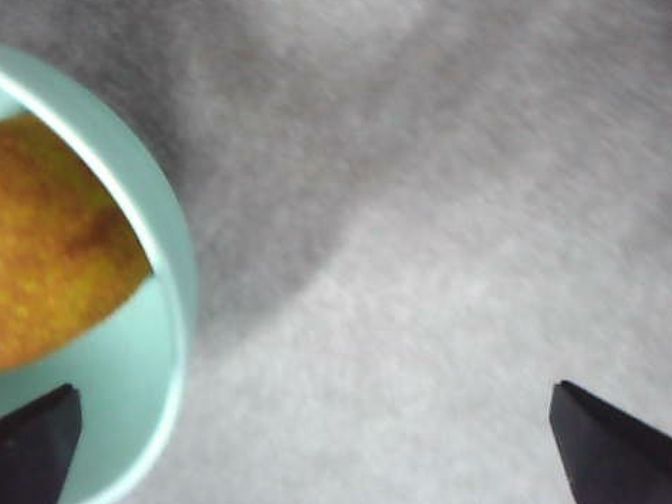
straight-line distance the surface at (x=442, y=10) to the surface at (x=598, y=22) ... 0.035m
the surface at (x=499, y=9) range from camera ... 0.150m
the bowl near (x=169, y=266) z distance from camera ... 0.127m
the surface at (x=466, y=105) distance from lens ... 0.160m
